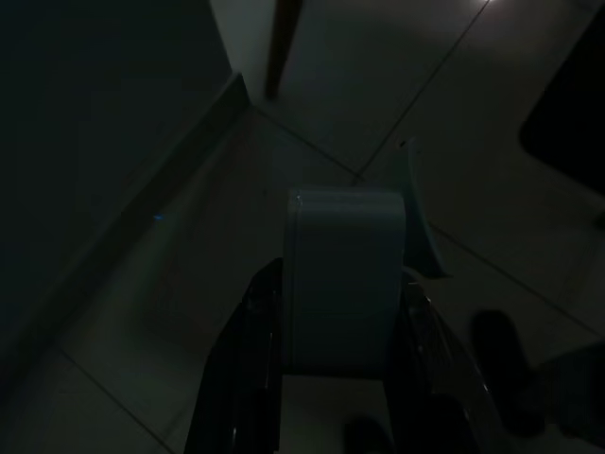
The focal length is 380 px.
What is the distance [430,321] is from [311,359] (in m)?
0.027

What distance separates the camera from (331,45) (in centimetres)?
82.0

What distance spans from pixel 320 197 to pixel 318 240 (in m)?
0.011

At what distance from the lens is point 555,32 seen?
0.806m

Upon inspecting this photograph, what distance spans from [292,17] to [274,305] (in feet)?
2.052

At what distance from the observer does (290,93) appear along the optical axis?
80.0cm

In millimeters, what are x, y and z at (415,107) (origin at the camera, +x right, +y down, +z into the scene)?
(230, -247, 773)

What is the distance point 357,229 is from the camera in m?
0.080

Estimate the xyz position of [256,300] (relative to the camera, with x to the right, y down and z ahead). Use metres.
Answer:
(-0.010, 0.016, 0.082)

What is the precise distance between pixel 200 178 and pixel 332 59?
14.86 inches

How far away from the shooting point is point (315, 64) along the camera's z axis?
0.811 metres

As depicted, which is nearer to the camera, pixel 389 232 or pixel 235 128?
pixel 389 232

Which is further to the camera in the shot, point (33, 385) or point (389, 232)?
point (33, 385)

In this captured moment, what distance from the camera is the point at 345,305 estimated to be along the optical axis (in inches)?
3.25

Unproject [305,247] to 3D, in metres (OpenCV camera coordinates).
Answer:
(0.001, 0.004, 0.080)

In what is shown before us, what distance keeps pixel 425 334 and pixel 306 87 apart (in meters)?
0.793

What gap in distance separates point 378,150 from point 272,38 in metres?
0.284

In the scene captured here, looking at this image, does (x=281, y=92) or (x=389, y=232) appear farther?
(x=281, y=92)

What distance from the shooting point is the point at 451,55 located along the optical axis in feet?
2.630

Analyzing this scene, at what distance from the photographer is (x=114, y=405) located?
663 mm

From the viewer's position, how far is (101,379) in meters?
0.683
